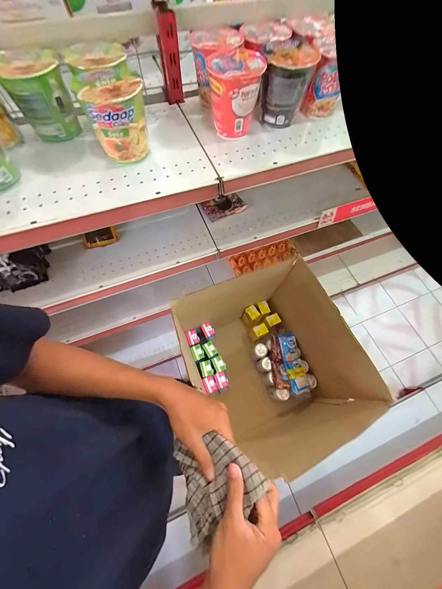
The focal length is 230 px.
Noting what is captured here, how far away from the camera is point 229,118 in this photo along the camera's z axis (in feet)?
1.455

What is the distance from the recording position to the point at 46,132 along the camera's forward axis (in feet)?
1.424

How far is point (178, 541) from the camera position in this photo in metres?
0.930

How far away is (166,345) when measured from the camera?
1243 mm

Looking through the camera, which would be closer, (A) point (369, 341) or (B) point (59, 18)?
(B) point (59, 18)

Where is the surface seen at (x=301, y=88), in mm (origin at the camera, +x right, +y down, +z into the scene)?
(155, -395, 435)

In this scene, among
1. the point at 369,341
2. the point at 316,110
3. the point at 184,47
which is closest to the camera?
the point at 316,110

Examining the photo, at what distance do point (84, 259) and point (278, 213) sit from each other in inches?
23.09

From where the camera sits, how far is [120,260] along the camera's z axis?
0.628 meters

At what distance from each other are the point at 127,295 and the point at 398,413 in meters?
1.463

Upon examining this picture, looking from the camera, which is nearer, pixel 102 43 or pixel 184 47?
pixel 102 43

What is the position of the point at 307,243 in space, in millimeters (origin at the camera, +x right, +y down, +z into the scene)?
(376, -223, 988)

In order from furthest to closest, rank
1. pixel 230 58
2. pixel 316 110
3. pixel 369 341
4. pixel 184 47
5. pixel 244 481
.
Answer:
pixel 369 341, pixel 184 47, pixel 316 110, pixel 230 58, pixel 244 481

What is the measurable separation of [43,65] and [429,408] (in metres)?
1.910

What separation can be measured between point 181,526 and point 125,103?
55.75 inches

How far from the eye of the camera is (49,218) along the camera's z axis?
0.380 meters

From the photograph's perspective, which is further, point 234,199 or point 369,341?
point 369,341

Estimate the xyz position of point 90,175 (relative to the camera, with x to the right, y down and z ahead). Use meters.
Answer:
(-0.244, -0.222, 0.424)

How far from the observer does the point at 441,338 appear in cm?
140.6

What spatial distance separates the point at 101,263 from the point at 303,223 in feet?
1.974

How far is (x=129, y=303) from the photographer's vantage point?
2.694 feet

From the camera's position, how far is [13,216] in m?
0.381

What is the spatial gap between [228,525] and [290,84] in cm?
69.9
